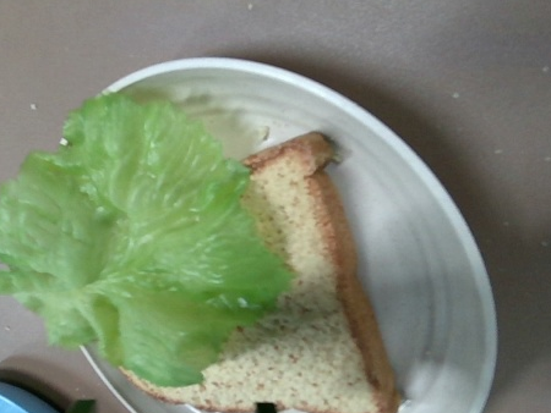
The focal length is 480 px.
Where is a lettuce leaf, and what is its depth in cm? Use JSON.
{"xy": [125, 240], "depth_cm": 17.3}
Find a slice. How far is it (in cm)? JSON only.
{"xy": [312, 357], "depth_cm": 18.8}
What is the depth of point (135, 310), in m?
0.172
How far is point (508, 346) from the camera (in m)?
0.168
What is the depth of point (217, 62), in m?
0.151
